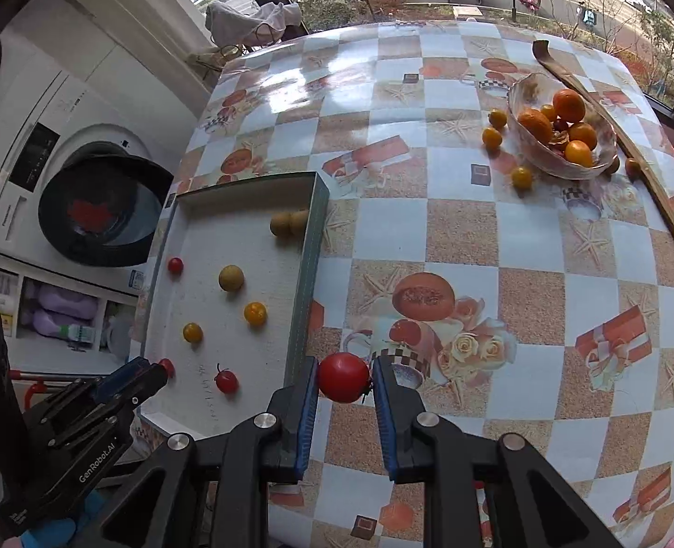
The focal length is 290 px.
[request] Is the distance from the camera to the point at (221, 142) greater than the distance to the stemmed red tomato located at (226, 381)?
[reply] Yes
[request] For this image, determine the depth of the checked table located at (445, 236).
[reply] 24.2 cm
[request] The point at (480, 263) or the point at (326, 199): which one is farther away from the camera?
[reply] The point at (326, 199)
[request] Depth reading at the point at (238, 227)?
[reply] 31.8 cm
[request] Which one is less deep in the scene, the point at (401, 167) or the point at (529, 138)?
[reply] The point at (529, 138)
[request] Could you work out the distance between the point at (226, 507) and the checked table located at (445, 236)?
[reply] 24.7 cm
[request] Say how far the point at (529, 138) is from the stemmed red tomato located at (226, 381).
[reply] 35.7 cm
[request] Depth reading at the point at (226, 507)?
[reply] 4.3 cm
